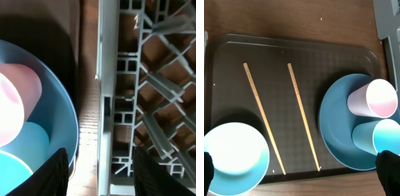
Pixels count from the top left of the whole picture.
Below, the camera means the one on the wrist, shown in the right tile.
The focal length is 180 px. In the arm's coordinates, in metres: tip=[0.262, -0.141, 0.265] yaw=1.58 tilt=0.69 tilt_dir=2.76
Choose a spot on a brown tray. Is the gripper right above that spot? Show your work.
Brown tray: at (227, 71)
Going straight down, the gripper lands at: (253, 138)
Gap right in the picture ≈ -0.055 m
Gap up in the picture ≈ 0.131 m
Picture right, in the arm's axes = (cos(yaw), sin(yaw)) = (cos(1.58), sin(1.58)) = (-0.009, 1.000)
Picture up, in the arm's axes = (-sin(yaw), cos(yaw)) = (-1.000, -0.009)
Move = gap right × picture right + gap up × picture up = -0.055 × (-0.009, 1.000) + 0.131 × (-1.000, -0.009) = (-0.131, -0.056) m
Target = tip + move = (0.262, -0.141) + (-0.131, -0.056) = (0.131, -0.197) m
Length of the move = √((-0.131)² + (-0.056)²) = 0.142 m
Lined up (within 0.02 m)? 0.142 ≥ 0.02, so no
